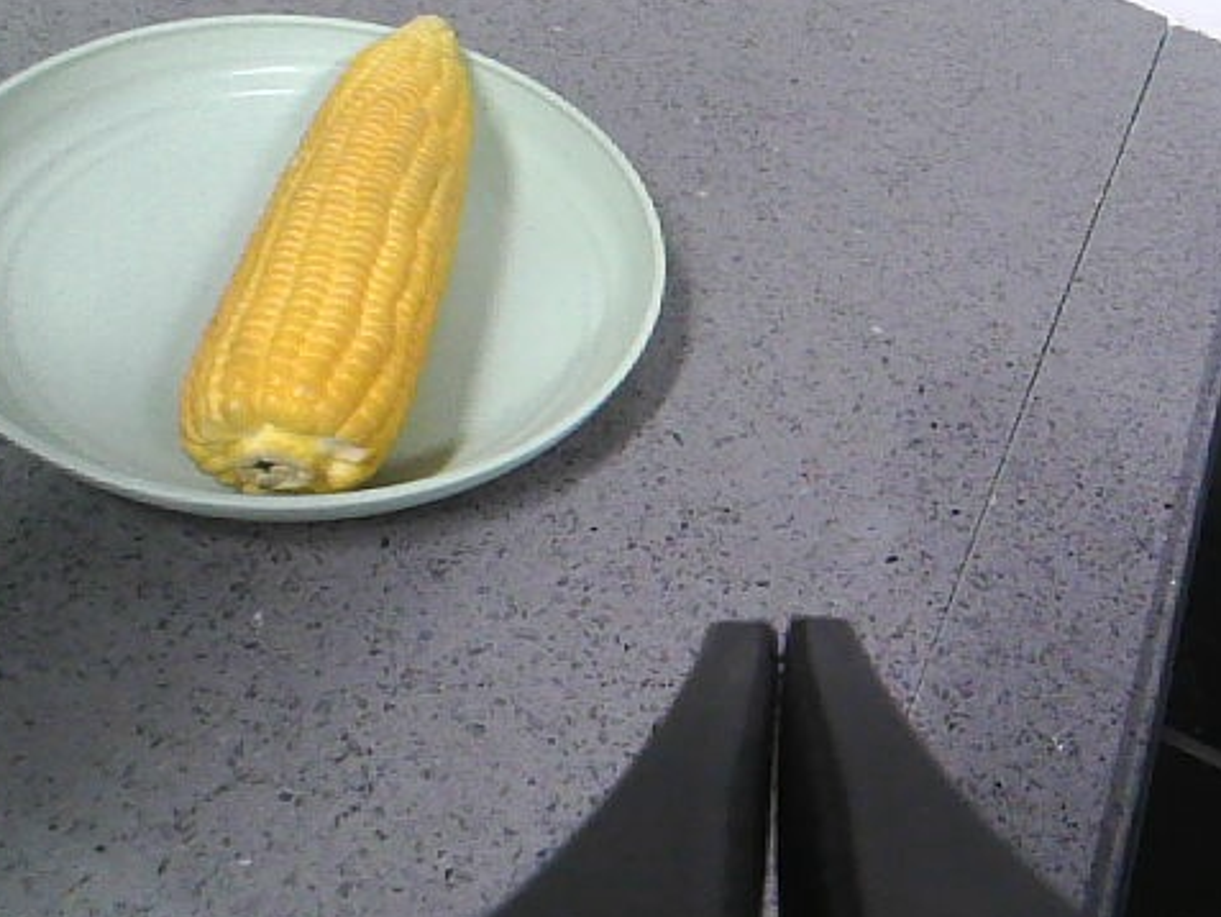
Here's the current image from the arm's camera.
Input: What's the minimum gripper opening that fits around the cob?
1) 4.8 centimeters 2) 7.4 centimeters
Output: 1
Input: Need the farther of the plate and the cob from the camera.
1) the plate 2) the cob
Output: 1
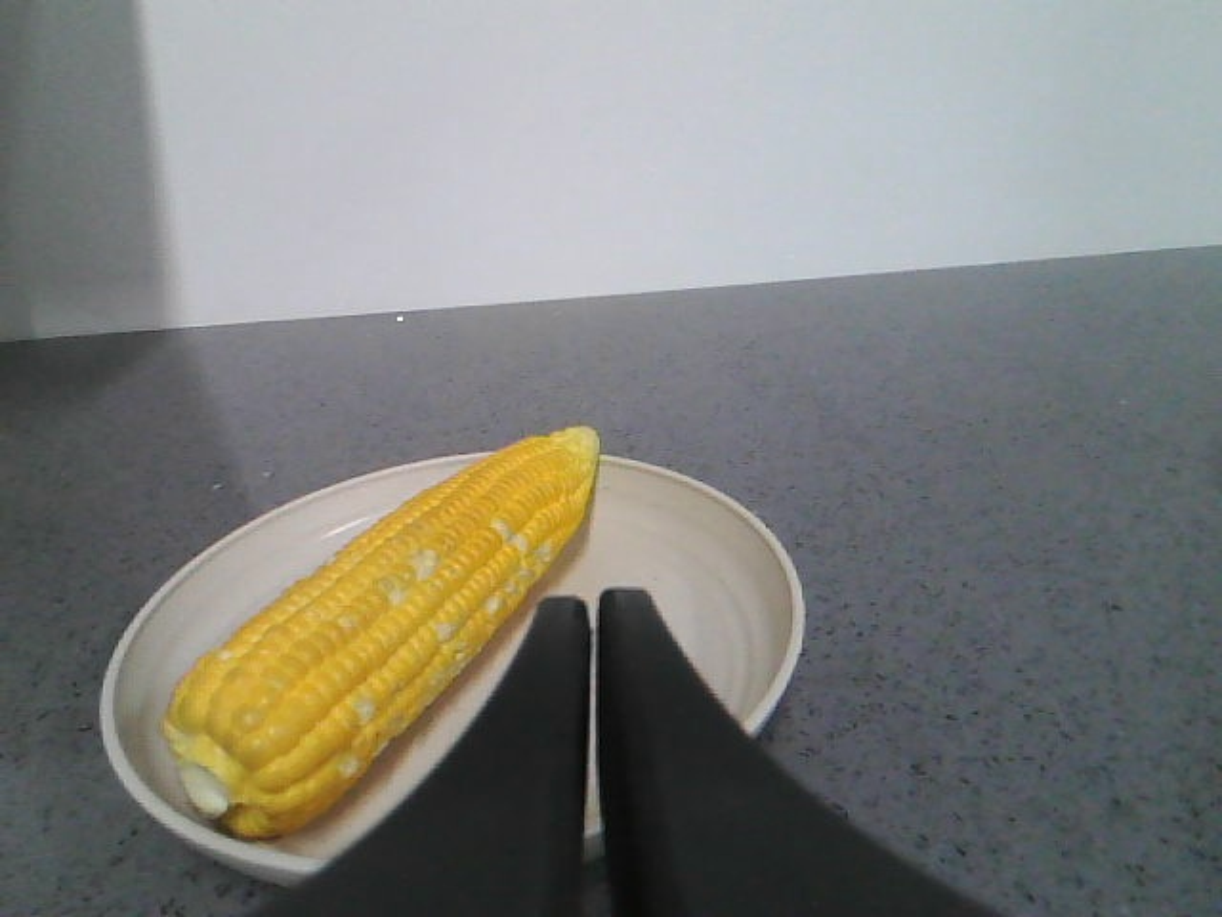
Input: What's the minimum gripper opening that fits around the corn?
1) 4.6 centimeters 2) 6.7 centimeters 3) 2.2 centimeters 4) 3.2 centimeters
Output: 1
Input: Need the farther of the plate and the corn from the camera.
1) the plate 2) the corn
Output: 1
